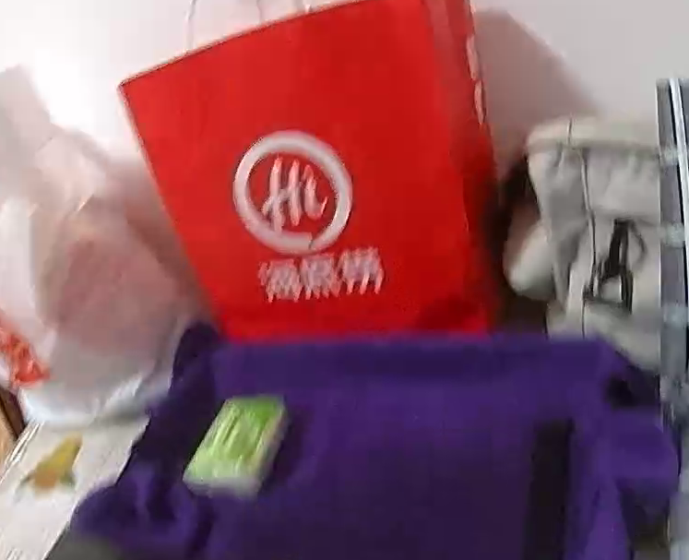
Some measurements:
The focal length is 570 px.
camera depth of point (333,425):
39.9 cm
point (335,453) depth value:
37.4 cm
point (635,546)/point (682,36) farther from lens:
point (682,36)
